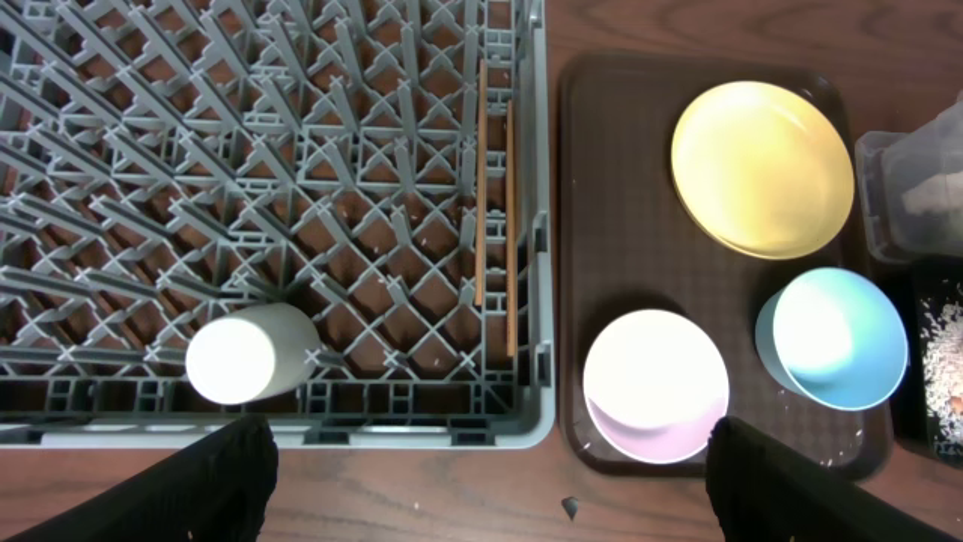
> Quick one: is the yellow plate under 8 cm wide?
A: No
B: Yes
A
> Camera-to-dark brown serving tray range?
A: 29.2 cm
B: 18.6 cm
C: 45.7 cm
C
